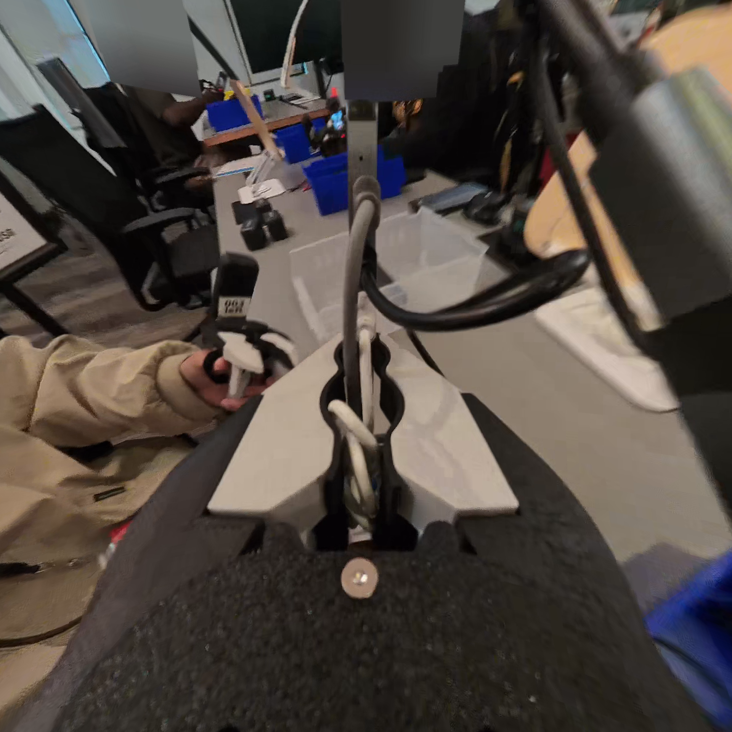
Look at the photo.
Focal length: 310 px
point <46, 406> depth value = 383 mm
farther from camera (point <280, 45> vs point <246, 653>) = Point <280, 45>
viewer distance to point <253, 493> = 67 mm
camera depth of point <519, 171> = 1326 mm
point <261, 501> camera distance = 65 mm
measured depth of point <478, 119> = 1127 mm
